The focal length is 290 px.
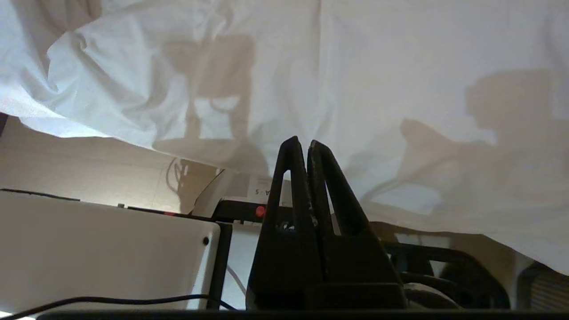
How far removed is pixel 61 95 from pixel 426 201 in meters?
0.555

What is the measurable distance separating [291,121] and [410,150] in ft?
0.520

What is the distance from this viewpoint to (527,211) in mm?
291

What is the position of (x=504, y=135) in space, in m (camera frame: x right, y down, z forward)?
(0.206, -0.023, 0.268)

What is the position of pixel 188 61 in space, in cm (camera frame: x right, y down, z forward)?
(-14.0, -14.2, 41.0)

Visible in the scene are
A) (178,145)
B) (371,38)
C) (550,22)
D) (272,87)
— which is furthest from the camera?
(178,145)

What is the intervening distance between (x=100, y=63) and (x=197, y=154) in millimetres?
194

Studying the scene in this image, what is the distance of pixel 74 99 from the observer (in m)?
0.440

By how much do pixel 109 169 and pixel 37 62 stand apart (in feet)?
3.272

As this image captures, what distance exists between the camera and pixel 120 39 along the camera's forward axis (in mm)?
420

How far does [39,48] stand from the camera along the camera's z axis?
1.446 ft

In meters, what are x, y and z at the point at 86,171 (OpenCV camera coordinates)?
(-0.949, 0.055, 1.351)

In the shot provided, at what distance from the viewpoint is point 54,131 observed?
2.889 feet

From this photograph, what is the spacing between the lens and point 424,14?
26.8 centimetres

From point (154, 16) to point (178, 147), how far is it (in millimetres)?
193

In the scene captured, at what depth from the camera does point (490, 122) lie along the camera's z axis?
26.8 cm

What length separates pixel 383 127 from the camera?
324 millimetres

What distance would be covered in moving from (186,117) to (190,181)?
30.05 inches

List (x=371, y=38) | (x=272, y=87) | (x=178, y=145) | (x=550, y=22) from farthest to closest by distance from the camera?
(x=178, y=145), (x=272, y=87), (x=371, y=38), (x=550, y=22)

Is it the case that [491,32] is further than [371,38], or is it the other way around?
[371,38]

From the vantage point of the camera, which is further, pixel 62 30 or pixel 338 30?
pixel 62 30

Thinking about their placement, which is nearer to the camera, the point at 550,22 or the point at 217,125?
the point at 550,22

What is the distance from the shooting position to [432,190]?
0.334 metres
